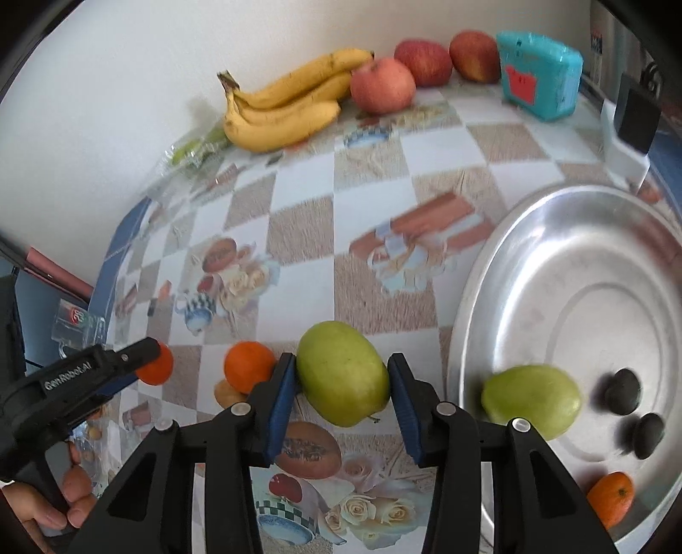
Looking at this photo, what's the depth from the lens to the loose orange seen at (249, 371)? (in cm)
It's about 14.9cm away.
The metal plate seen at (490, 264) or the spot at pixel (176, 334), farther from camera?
The spot at pixel (176, 334), by depth.
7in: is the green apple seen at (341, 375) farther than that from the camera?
no
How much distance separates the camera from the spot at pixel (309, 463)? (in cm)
Close to 14.0cm.
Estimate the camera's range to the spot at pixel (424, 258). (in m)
Roughly 0.161m.
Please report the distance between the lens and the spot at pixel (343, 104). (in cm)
Roughly 28.0cm from the viewpoint.
